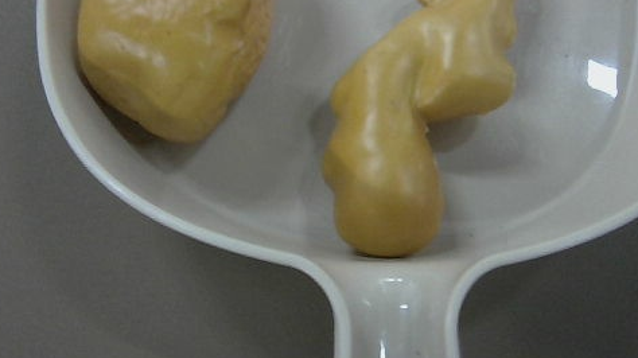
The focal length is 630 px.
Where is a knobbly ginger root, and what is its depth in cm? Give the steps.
Location: (440, 67)
Edge pixels: (372, 46), (490, 109)
Span in the image = sqrt((490 - 372)**2 + (109 - 46)**2) = 134 px
Real span ~ 4.4 cm
Distance = focal length * real span / span in the image = 630 * 4.4 / 134 = 20.7 cm
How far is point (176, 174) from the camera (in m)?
0.225
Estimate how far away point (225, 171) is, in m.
0.228
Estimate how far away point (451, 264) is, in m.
0.173
